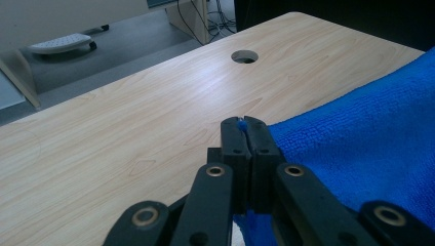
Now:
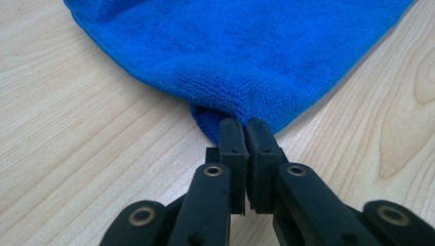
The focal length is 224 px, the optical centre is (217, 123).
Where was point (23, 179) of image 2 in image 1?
out of view
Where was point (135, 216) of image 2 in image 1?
on the gripper
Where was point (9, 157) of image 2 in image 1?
out of view
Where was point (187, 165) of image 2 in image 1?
out of view
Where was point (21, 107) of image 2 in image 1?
out of view
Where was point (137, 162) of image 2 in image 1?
out of view
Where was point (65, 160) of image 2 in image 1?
out of view
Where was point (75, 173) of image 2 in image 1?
out of view
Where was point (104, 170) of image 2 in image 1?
out of view
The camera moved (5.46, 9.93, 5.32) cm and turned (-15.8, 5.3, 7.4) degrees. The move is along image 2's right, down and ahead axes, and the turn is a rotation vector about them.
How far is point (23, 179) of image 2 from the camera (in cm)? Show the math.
In image 1: out of view, so can't triangulate
Depth: about 11.9 cm
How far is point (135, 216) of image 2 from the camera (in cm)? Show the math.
In image 1: it moves with the camera, so can't triangulate
Depth: about 5.7 cm
